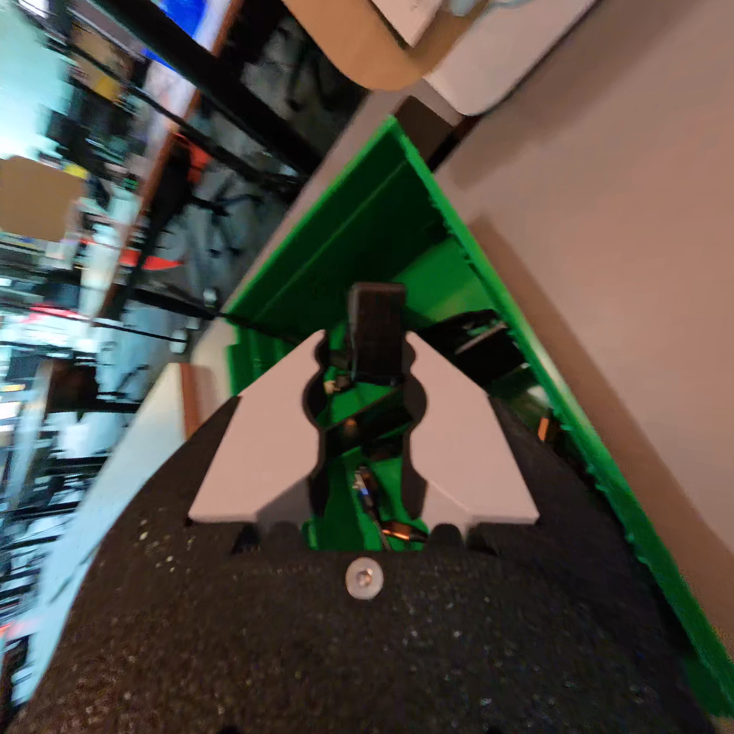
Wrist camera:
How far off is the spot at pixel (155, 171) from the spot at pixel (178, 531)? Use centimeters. ~155.7 cm
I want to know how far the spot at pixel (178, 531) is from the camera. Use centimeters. 6.0 cm from the camera.
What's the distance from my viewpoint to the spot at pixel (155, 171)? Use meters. The spot at pixel (155, 171) sits about 1.171 m away.
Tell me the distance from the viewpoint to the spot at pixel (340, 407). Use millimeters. 308 mm from the camera.
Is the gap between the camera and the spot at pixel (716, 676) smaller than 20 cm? yes
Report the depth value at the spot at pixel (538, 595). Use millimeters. Roughly 48 mm from the viewpoint.
